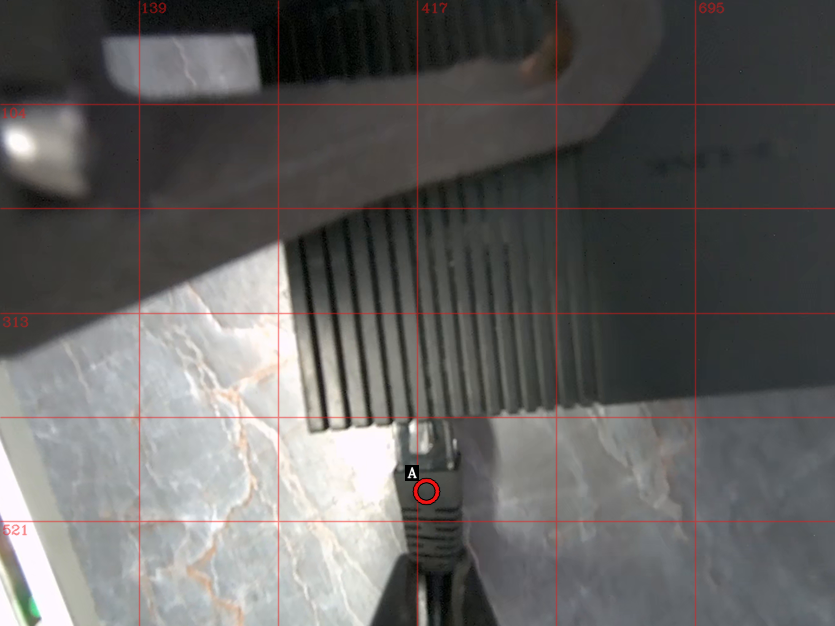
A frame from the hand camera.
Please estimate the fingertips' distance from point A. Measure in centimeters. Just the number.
2.4
